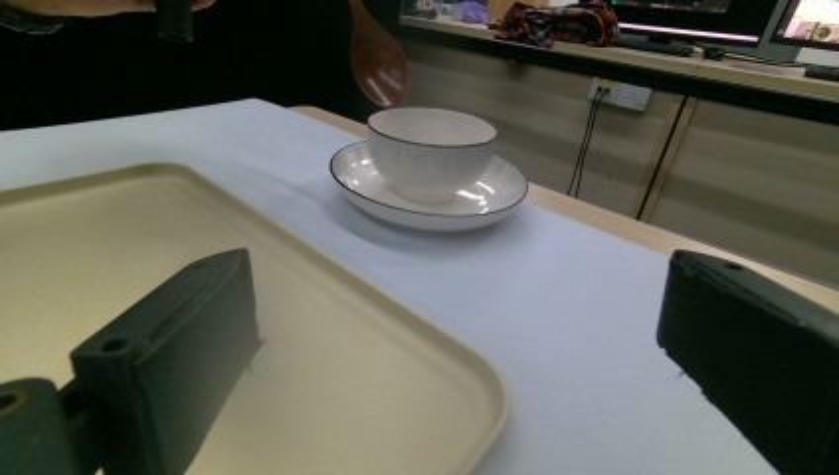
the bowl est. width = 10.1 cm
